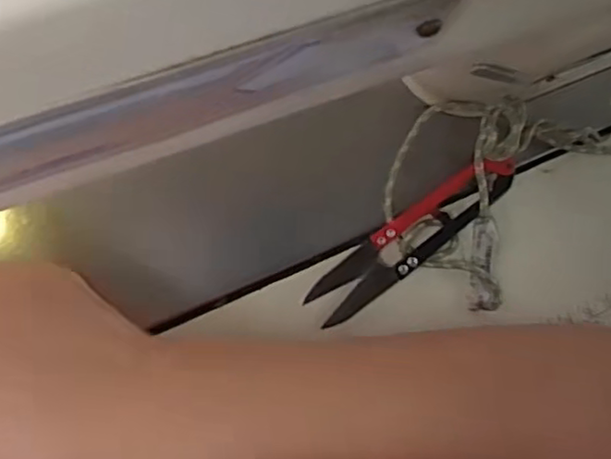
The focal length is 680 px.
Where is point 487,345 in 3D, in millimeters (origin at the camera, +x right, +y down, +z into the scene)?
(67, 43, 250)

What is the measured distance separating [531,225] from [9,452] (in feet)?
1.356

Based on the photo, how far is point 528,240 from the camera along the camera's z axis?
52.8cm

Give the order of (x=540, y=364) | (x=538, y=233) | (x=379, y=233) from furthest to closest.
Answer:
(x=538, y=233) → (x=379, y=233) → (x=540, y=364)

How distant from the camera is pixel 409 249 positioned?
0.294m

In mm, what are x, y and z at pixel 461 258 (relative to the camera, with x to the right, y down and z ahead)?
(70, 13, 301)

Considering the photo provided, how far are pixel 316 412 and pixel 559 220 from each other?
300 millimetres

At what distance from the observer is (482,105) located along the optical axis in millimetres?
288

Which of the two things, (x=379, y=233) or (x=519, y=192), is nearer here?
(x=379, y=233)

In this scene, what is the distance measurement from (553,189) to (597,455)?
0.952ft

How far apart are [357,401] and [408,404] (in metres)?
0.018

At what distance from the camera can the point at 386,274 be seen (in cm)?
29.1

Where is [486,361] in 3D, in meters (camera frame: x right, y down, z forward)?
(0.066, 0.048, 0.248)

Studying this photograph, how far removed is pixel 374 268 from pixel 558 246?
0.246 m

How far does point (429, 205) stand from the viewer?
0.970 feet

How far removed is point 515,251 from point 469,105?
283 mm

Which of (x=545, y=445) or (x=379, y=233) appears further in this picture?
(x=379, y=233)

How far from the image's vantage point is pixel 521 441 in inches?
9.20

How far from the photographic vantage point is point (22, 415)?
210mm

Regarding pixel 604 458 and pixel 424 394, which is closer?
pixel 604 458

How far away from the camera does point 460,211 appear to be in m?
0.300

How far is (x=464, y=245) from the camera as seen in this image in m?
0.301

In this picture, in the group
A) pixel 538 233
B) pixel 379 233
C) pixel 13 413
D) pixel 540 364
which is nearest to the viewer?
pixel 13 413
